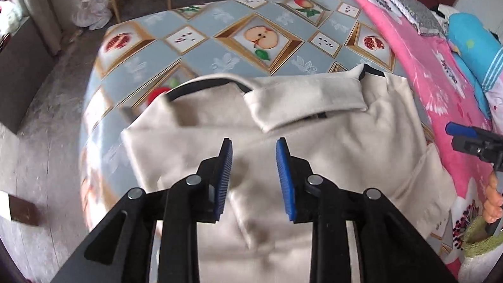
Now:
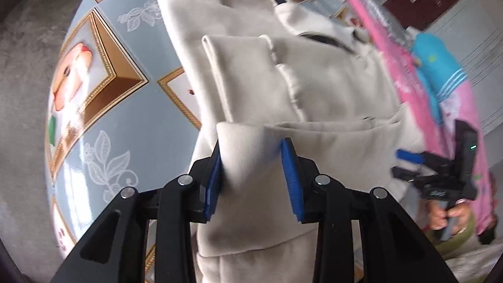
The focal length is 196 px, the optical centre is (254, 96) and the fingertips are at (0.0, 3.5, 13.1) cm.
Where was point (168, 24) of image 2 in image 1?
[134, 166]
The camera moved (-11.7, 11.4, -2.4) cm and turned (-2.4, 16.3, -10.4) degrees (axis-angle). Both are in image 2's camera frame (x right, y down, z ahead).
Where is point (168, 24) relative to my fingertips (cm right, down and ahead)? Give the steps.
In image 1: (134, 166)
Lens distortion: too large to triangulate
Estimated depth ~ 16.5 cm
Right of the camera ~ -8.2 cm
Down from the camera ~ -6.9 cm
Offset = (right, down, depth) - fingertips = (-8.2, -6.9, 16.5) - (0.0, 3.5, 13.1) = (-8.2, -10.4, 3.4) cm
Between the fingers? no
